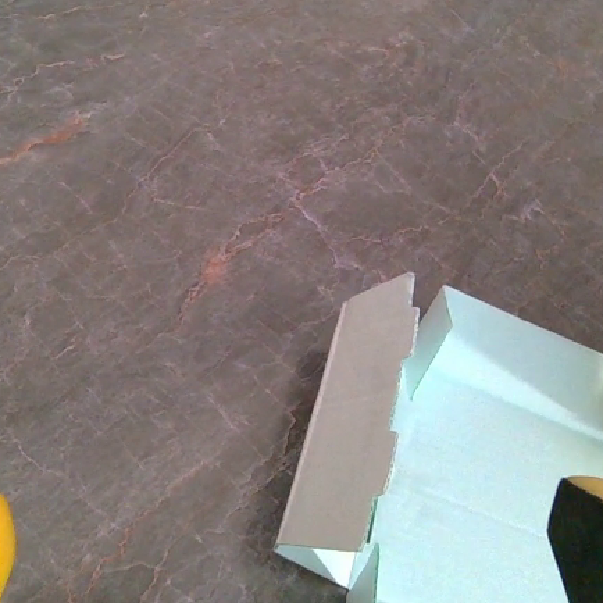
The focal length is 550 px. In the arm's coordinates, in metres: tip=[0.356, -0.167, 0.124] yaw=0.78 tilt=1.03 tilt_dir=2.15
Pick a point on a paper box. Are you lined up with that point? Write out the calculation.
Paper box: at (450, 421)
Where the gripper would land if it went straight down: (180, 571)
Error right in the image ≈ 0.114 m
Error up in the image ≈ 0.063 m
Image right, in the arm's axes = (cos(yaw), sin(yaw)) = (cos(0.78), sin(0.78)) = (0.711, 0.703)
Image up, in the arm's axes = (-sin(yaw), cos(yaw)) = (-0.703, 0.711)
Move = error right × image right + error up × image up = 0.114 × (0.711, 0.703) + 0.063 × (-0.703, 0.711) = (0.037, 0.125) m
Goal = tip + move = (0.356, -0.167) + (0.037, 0.125) = (0.393, -0.042) m
Length of the move = √(0.037² + 0.125²) = 0.130 m
Lined up (within 0.02 m)? 0.130 ≥ 0.02, so no
